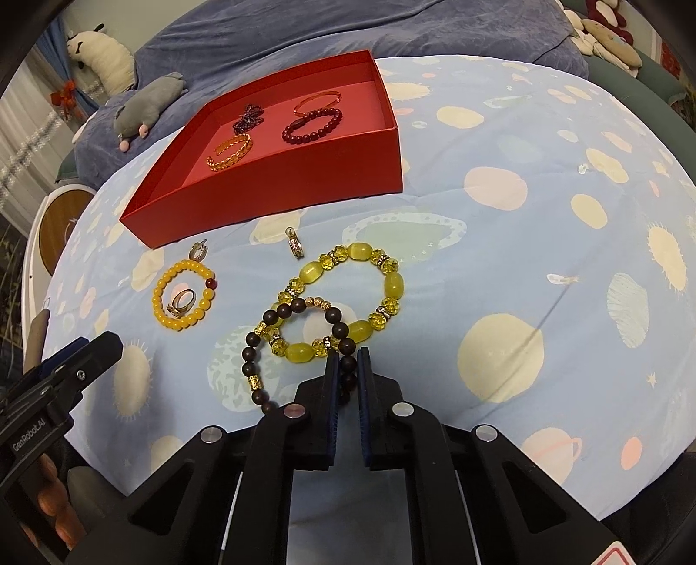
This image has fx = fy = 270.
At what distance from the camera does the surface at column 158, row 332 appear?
16.6 cm
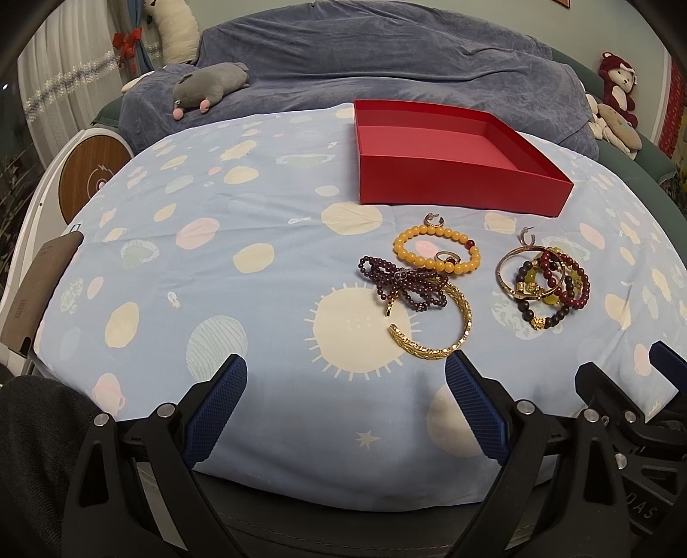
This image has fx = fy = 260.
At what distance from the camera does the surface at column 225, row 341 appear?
15.7 cm
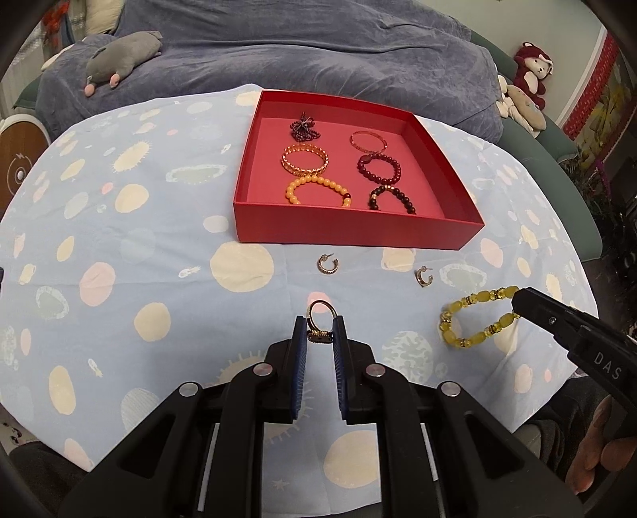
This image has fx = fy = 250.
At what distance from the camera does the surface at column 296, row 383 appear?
7.6 cm
